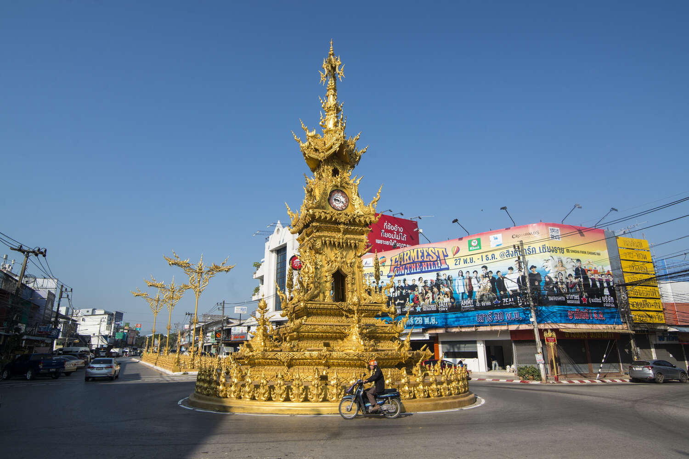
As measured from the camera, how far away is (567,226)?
3422cm

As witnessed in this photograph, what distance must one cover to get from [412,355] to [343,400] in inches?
172

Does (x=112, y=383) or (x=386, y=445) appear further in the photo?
(x=112, y=383)

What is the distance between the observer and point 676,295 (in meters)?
37.4

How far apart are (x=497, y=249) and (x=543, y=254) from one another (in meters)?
4.13

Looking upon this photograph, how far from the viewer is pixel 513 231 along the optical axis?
116 ft

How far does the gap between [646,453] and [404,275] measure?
121 ft

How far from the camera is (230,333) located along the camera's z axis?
78.2 m

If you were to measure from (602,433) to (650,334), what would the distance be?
34153 millimetres

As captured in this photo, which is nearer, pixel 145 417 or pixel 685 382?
pixel 145 417

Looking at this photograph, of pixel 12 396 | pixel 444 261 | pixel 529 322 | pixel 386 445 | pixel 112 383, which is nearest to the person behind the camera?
pixel 386 445

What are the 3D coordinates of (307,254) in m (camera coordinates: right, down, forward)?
(-1.53, 1.04, 16.36)

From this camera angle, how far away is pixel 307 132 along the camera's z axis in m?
17.5

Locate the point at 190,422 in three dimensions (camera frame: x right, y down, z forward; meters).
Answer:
(-3.91, 4.91, 10.05)

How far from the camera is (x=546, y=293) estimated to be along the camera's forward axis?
3191 cm

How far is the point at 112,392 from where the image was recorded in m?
18.5

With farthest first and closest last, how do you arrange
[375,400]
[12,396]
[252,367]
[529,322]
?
[529,322] → [12,396] → [252,367] → [375,400]

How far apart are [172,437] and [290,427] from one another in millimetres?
2535

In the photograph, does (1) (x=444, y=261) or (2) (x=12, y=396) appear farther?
(1) (x=444, y=261)

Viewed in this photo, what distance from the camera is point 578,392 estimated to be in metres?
19.8

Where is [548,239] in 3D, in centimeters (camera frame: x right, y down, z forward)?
(1726, 87, 3338)

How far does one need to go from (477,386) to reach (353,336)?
42.2ft

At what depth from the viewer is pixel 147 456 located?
692cm
